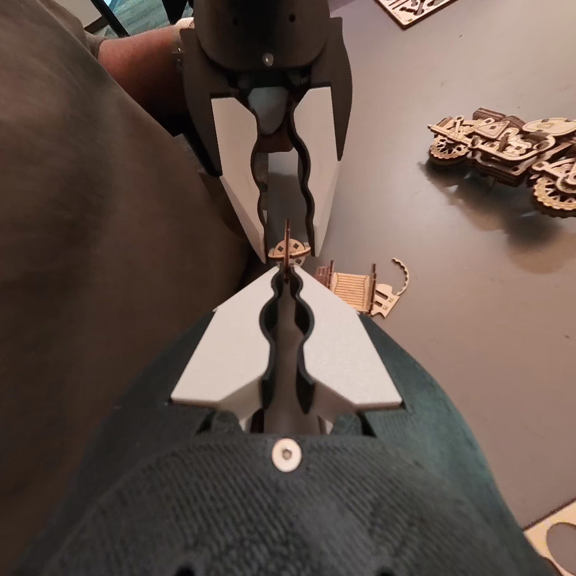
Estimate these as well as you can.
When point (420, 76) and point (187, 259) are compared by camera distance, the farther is point (420, 76).
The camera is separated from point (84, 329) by 14 cm.
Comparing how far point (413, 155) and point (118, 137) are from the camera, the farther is point (413, 155).
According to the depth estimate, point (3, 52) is 14 cm from the camera.
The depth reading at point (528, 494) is 14 cm.
